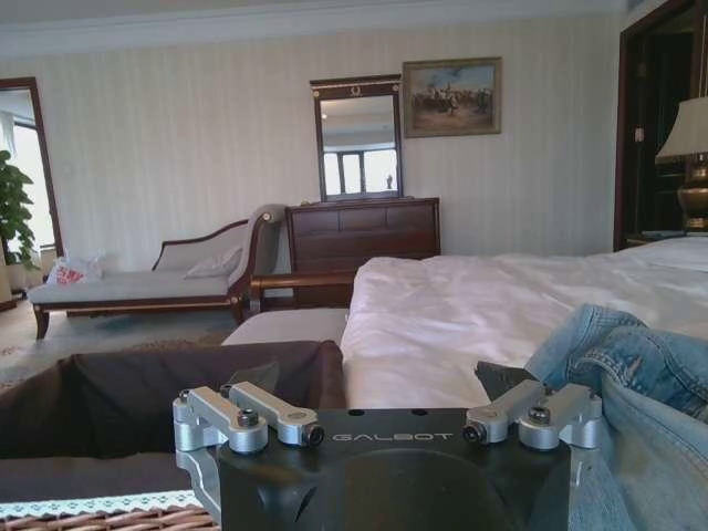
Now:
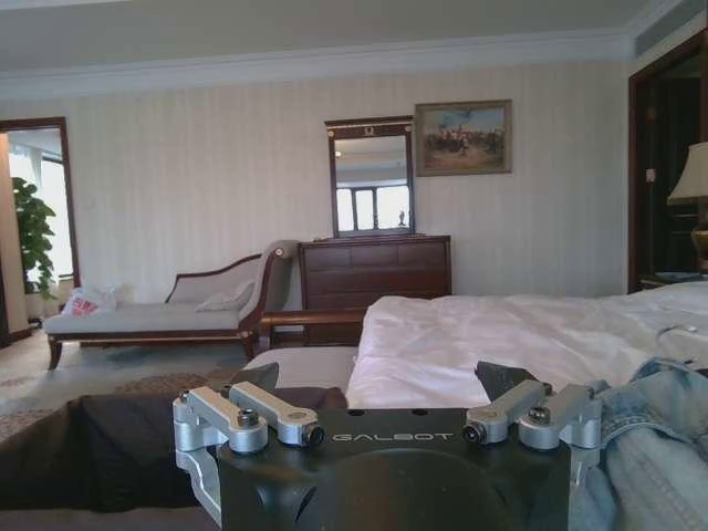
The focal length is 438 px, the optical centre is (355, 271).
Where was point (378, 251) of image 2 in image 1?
[367, 214]
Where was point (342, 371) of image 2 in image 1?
[334, 329]
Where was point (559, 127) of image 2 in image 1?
[549, 86]
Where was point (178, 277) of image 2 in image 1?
[164, 244]
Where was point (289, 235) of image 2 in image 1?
[276, 199]
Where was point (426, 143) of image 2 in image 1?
[414, 103]
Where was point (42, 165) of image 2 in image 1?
[15, 130]
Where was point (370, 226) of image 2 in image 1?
[357, 189]
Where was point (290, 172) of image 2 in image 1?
[275, 134]
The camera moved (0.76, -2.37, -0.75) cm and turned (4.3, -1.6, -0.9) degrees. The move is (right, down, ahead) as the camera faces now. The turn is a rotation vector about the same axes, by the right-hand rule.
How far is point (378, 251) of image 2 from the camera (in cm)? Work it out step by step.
Match in image 1: (367, 214)
Lens distortion: small
Corrected for the turn = (367, 214) rotated by (-4.3, 1.6, 0.9) degrees = (380, 247)
Disparity in y = 247 - 251 = -4 px, too small to triangulate
Depth ≈ 330.7 cm
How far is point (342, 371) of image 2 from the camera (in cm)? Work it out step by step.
Match in image 1: (334, 329)
Lens distortion: small
Corrected for the turn = (334, 329) rotated by (-4.3, 1.6, 0.9) degrees = (345, 363)
Disparity in y = 363 - 371 = -8 px, too small to triangulate
Depth ≈ 150.4 cm
